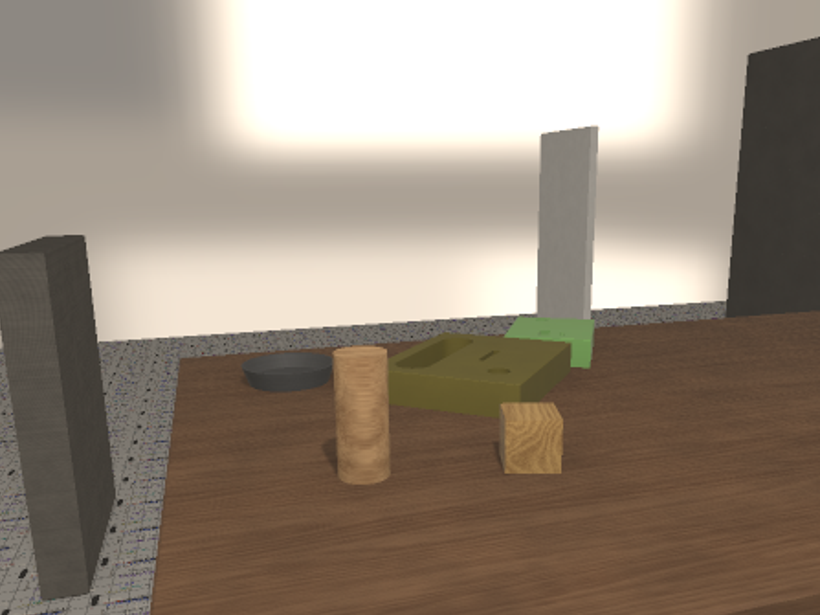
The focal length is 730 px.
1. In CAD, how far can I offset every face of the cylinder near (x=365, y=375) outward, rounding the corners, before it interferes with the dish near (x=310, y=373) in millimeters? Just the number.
197
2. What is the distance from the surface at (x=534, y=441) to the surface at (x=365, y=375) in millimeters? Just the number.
122
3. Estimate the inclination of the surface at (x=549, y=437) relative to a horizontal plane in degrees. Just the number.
90
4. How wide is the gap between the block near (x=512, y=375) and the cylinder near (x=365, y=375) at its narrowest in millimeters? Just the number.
132
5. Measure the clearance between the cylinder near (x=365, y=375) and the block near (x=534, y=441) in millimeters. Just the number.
78
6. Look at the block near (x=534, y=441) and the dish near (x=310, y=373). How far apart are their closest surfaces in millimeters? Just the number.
236
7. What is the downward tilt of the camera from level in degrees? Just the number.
10
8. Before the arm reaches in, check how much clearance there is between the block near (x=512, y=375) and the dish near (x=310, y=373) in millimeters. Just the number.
61
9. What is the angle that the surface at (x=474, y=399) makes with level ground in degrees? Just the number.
90
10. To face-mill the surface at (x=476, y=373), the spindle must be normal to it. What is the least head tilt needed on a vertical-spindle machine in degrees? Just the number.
2
